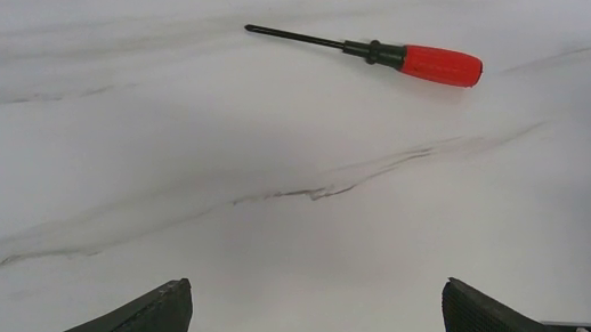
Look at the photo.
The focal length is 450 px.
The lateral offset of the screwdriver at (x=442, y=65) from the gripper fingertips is 9 cm to the right.
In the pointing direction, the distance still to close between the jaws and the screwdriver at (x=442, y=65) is 20 cm.
